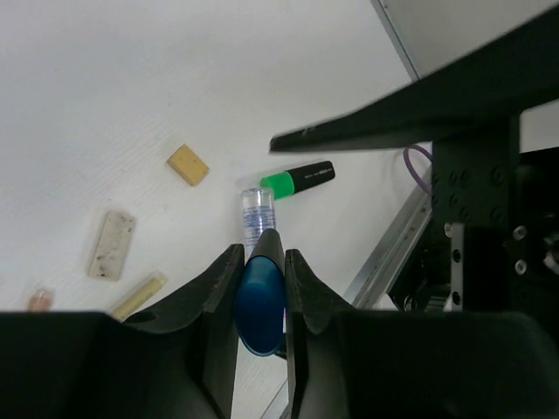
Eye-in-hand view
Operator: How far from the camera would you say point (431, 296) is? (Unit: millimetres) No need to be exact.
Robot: 501
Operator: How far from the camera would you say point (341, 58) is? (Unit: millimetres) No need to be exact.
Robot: 462
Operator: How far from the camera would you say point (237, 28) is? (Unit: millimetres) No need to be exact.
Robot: 368
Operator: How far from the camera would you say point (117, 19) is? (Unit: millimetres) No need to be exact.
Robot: 296
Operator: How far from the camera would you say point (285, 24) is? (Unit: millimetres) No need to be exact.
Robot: 410
